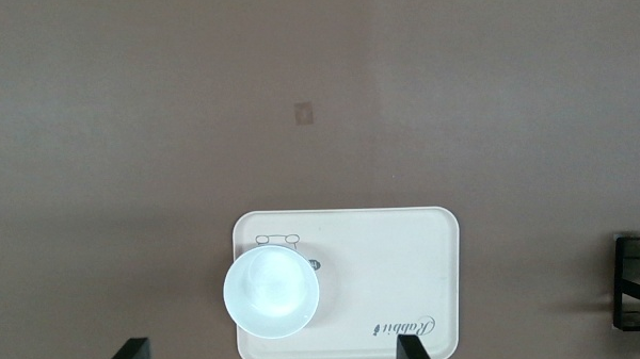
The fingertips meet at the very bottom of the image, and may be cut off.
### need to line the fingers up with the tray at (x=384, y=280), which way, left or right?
Right

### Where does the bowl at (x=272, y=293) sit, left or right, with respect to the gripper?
Left

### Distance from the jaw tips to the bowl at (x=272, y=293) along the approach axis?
Around 384 mm

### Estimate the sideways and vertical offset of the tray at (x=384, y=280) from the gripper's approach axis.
Right by 123 mm, down by 101 mm

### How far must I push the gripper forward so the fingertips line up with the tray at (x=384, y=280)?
Around 399 mm

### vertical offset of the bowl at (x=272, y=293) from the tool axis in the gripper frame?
Down by 114 mm

